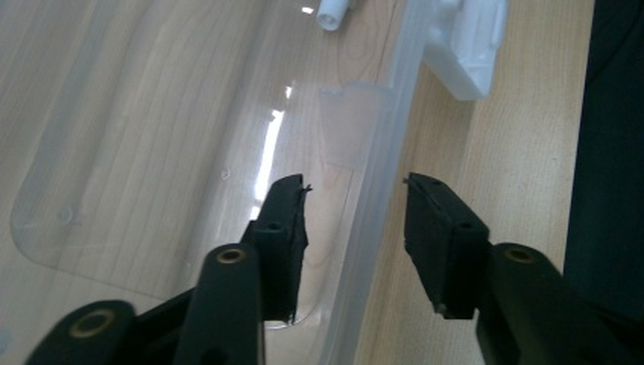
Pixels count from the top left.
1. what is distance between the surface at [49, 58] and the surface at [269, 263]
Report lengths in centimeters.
21.4
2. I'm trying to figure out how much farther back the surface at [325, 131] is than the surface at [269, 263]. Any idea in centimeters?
11.0
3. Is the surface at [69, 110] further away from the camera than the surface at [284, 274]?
Yes.
